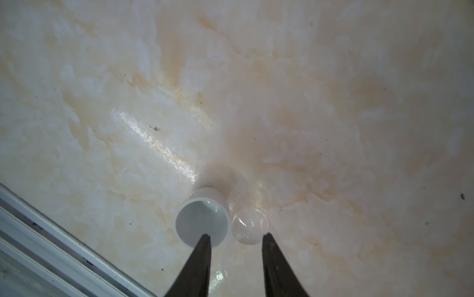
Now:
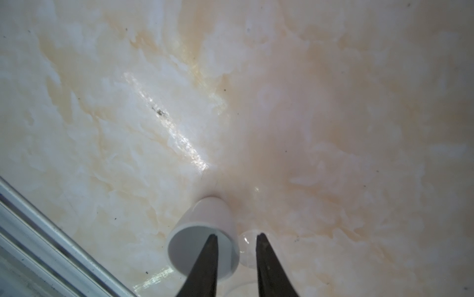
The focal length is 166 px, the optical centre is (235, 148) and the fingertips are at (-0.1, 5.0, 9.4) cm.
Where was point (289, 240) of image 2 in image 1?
[275, 212]
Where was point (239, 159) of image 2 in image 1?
[221, 152]
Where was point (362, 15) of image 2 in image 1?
[283, 35]
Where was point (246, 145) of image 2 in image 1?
[224, 140]
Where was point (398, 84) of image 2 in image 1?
[321, 75]
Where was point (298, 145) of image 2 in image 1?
[263, 132]
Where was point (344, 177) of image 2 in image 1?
[303, 150]
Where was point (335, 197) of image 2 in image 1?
[301, 167]
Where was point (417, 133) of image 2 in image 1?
[345, 106]
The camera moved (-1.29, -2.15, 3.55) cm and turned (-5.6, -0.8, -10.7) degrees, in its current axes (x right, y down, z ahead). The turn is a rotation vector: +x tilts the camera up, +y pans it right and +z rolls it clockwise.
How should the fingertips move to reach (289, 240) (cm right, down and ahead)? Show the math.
Match in image 1: (275, 212)
Lens distortion: small
With the camera's turn undone = (275, 212) rotated by (5.6, 0.8, 10.7) degrees = (265, 200)
Disparity in y = 200 - 240 = -40 px
Pixels from centre = 200 - 148 = 52 px
Depth = (focal length × move down - pixels from centre × move ahead) / disparity = (166 × (-2.15) - 52 × 3.55) / (-40) = (-356.9 - 184.6) / (-40) = -541.5 / (-40) = 13.5 cm
Right of the camera ≈ 4.5 cm
Down from the camera ≈ 7.0 cm
Offset = (right, down, depth) - fingertips = (4.5, 7.0, 13.5) - (-0.1, 5.0, 9.4) = (4.6, 2.0, 4.1) cm
Between the fingers? no
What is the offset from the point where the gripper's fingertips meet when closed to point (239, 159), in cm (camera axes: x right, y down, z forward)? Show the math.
Match in image 1: (221, 152)
Lens distortion: small
With the camera's turn undone = (221, 152) rotated by (5.6, 0.8, 10.7) degrees = (224, 133)
Disparity in y = 133 - 159 = -26 px
Pixels from centre = 133 - 148 = -15 px
Depth = (focal length × move down - pixels from centre × move ahead) / disparity = (166 × (-2.15) - (-15) × 3.55) / (-26) = (-356.9 - (-53.25)) / (-26) = -303.65 / (-26) = 11.7 cm
Right of the camera = (x - centre x) × depth / focal length = (239 - 235) × 11.7 / 166 = 0.3 cm
Down from the camera = (y - centre y) × depth / focal length = (159 - 148) × 11.7 / 166 = 0.8 cm
Offset = (right, down, depth) - fingertips = (0.3, 0.8, 11.7) - (-0.1, 5.0, 9.4) = (0.4, -4.2, 2.3) cm
Between the fingers? no
